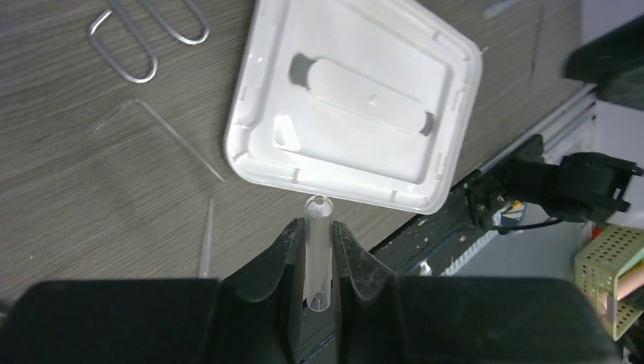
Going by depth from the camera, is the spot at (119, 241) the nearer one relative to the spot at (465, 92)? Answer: Yes.
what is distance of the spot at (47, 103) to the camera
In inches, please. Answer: 8.5
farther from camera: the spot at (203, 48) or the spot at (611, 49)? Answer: spot at (203, 48)
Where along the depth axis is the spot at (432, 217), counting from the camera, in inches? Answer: 17.7
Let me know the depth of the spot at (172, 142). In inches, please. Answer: 10.3
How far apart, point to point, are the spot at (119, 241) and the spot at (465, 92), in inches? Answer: 16.4
